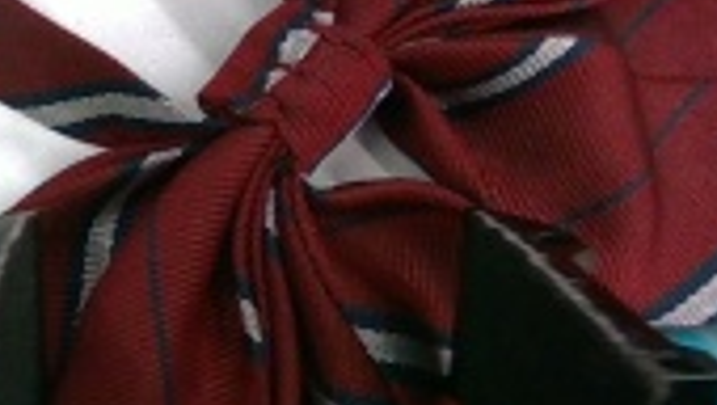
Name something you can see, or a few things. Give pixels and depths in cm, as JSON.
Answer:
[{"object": "striped bow", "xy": [360, 166], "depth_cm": 11.0}]

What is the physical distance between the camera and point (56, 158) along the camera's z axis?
0.355ft

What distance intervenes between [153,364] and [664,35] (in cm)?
7.3

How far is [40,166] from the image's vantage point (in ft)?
0.353

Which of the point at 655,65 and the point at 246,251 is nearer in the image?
the point at 246,251

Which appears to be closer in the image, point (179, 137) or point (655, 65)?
point (179, 137)

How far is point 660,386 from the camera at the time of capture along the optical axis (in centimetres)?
6.7

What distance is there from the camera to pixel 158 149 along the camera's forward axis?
0.335 feet

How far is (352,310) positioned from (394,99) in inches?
0.97

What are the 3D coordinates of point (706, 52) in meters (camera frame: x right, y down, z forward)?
(0.041, -0.018, 0.123)

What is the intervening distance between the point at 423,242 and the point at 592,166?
21 millimetres

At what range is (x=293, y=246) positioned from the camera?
9.9 centimetres

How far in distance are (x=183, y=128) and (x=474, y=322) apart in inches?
1.47

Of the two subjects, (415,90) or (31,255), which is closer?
(31,255)

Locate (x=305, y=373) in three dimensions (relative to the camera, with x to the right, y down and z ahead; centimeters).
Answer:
(-0.6, 1.9, 10.1)

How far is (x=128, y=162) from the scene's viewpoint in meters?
0.101

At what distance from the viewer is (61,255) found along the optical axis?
9.1cm

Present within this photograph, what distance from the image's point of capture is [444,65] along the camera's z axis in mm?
107
